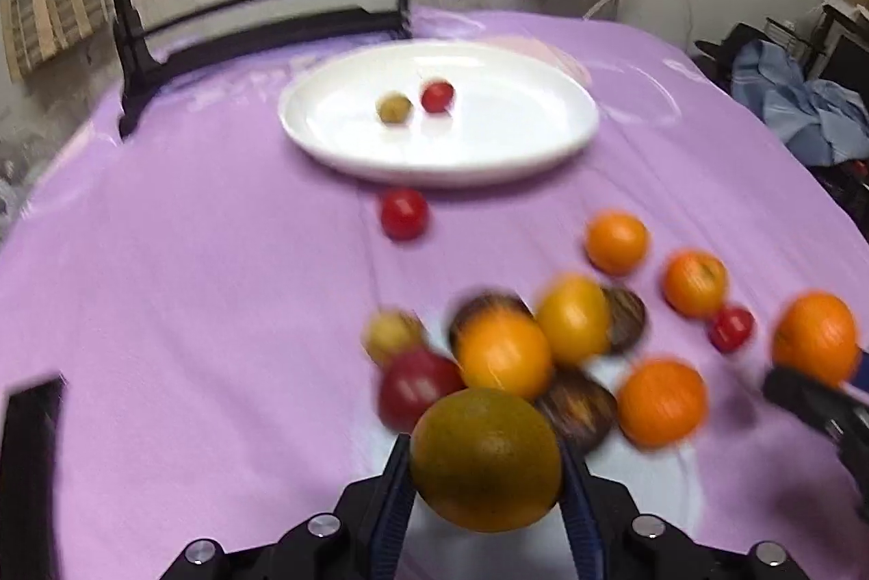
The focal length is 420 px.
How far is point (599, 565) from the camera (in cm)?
6.8
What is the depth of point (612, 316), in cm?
20.2
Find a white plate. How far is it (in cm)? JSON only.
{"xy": [519, 116], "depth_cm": 32.4}
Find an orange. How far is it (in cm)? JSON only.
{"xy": [815, 339], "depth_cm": 12.4}
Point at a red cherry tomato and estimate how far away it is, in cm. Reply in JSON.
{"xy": [405, 212], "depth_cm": 22.1}
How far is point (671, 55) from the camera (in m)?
0.484
